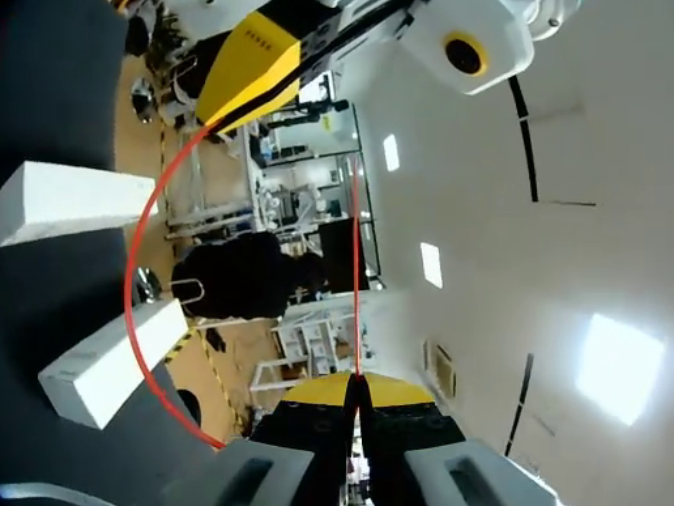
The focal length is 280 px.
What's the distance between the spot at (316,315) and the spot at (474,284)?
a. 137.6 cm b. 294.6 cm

b

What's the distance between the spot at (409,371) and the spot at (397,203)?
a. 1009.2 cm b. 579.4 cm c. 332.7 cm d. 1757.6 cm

c

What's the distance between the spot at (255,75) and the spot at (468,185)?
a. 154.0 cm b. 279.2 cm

b

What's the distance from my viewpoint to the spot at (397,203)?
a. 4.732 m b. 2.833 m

a

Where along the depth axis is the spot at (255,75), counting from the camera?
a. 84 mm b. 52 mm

a

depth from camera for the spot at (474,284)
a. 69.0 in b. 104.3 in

b

